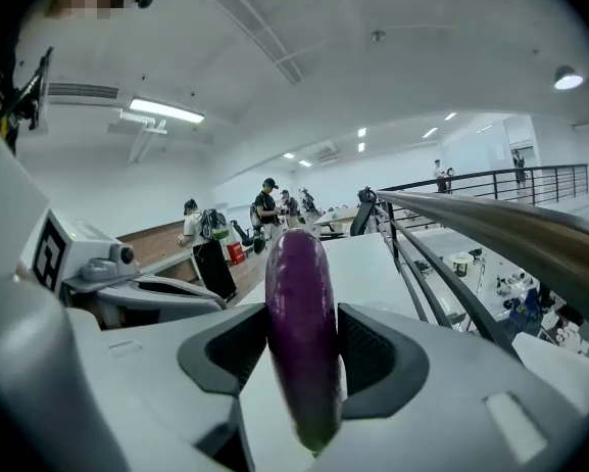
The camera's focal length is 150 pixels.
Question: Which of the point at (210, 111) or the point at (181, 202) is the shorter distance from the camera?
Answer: For the point at (210, 111) versus the point at (181, 202), closer to the camera is the point at (210, 111).

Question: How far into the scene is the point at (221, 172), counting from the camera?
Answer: Measured from the camera, the point at (221, 172) is 345 cm away.

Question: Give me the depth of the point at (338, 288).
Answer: The camera is separated from the point at (338, 288) by 53 cm.

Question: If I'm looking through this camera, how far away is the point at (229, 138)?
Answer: The photo places the point at (229, 138) at a depth of 305 cm.

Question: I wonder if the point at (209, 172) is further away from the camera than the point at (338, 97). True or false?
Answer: True

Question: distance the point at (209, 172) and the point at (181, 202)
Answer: The distance of the point at (209, 172) from the point at (181, 202) is about 114 cm.

